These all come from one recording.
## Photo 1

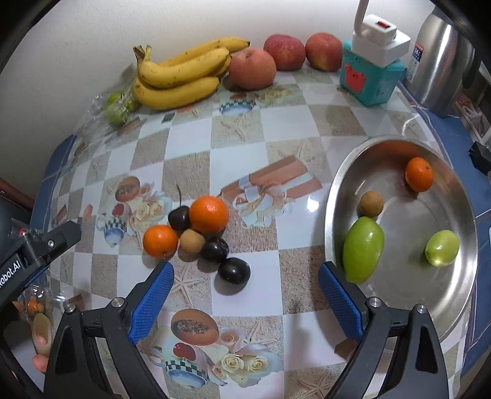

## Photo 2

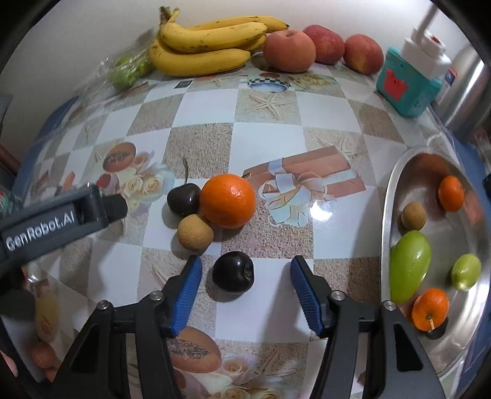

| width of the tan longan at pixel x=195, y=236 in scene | 25 mm |
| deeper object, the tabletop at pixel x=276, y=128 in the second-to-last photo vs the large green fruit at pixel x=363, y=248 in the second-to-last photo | the tabletop |
